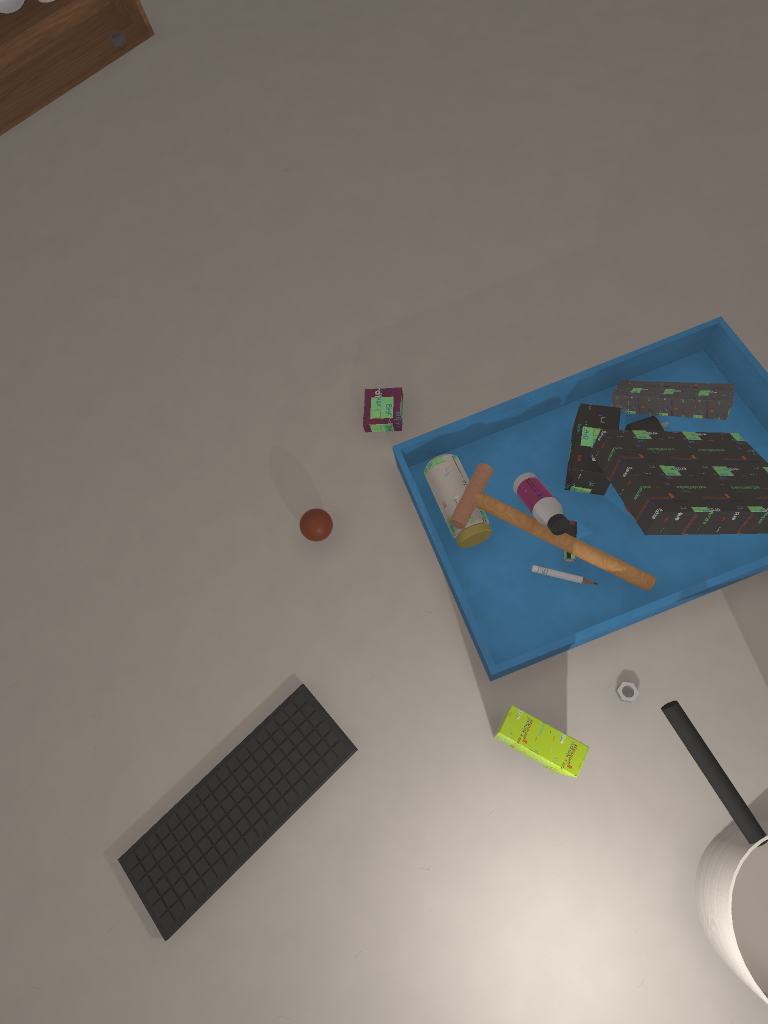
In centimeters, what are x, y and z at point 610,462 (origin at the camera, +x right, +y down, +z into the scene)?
(33.6, -7.3, 86.0)

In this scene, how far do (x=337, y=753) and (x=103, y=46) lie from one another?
6.767 feet

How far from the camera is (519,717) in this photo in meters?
0.686

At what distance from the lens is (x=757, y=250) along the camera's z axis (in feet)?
3.655

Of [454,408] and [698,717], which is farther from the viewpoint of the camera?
[454,408]

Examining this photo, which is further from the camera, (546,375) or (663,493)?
(546,375)

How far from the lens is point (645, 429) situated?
95.8 cm

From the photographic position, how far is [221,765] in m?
0.872

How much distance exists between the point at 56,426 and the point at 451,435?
2.666 feet

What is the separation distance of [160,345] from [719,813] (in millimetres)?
1280

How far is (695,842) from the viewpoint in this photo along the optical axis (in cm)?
76.4

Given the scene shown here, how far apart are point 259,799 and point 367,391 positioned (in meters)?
0.703

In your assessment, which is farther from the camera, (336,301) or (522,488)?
(336,301)

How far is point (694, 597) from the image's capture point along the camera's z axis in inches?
33.80

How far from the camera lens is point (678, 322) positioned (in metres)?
1.077

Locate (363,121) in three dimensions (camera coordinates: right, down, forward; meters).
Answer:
(-0.050, -0.961, 1.426)

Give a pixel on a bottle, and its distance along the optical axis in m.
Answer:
[541,503], 0.874 m

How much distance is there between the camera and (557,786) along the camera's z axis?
811 millimetres
